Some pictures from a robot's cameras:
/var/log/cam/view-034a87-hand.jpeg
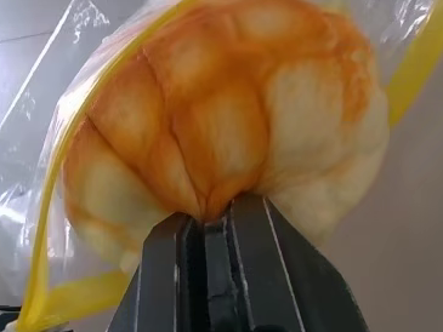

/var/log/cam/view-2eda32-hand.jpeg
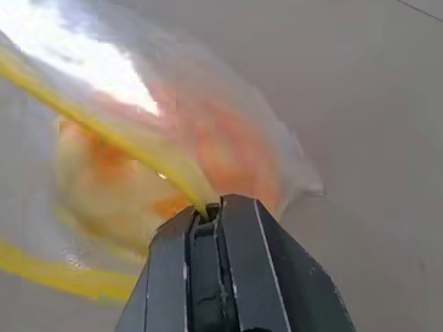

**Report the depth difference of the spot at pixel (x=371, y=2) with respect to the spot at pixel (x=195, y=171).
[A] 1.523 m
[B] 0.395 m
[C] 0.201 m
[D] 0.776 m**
[C] 0.201 m

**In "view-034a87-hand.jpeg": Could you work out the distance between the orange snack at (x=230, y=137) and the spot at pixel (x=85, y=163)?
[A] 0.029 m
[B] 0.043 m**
[A] 0.029 m

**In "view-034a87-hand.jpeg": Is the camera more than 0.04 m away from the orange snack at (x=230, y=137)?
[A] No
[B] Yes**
[B] Yes

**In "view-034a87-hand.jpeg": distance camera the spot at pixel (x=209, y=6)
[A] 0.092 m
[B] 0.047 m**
[A] 0.092 m

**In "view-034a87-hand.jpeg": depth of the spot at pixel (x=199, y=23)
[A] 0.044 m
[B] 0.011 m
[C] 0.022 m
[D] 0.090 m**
[D] 0.090 m

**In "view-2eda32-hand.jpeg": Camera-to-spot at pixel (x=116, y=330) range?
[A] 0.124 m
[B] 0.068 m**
[B] 0.068 m

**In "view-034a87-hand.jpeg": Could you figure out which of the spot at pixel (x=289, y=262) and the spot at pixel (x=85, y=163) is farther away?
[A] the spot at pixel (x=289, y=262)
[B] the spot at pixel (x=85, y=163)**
[B] the spot at pixel (x=85, y=163)

